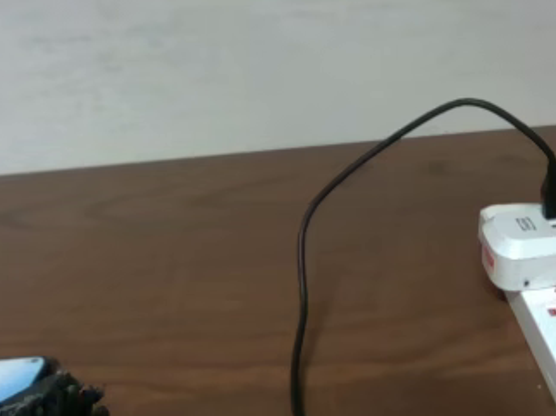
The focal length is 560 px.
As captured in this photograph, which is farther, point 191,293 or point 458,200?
point 458,200

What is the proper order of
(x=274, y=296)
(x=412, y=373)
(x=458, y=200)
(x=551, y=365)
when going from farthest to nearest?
(x=458, y=200), (x=274, y=296), (x=412, y=373), (x=551, y=365)

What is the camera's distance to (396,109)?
1.941 ft

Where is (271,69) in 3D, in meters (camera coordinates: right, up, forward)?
(-0.005, 0.142, 0.583)

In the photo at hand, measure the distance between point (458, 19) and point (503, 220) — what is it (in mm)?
291

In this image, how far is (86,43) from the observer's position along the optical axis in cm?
58.5

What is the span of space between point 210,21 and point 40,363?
1.155 feet

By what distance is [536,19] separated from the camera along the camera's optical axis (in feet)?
1.768

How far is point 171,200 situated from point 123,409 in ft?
0.870

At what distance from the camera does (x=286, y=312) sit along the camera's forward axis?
0.386 metres

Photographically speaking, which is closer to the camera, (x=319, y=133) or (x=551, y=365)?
(x=551, y=365)

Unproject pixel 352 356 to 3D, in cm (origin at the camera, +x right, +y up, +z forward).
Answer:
(4.6, -9.1, 33.5)

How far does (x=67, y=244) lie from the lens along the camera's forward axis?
1.716 ft

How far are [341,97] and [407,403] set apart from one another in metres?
0.370

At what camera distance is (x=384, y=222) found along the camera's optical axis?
1.516 ft

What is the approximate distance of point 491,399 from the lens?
11.22 inches

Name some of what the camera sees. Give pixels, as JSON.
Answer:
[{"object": "cable", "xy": [303, 303]}]

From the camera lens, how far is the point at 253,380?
0.334 metres
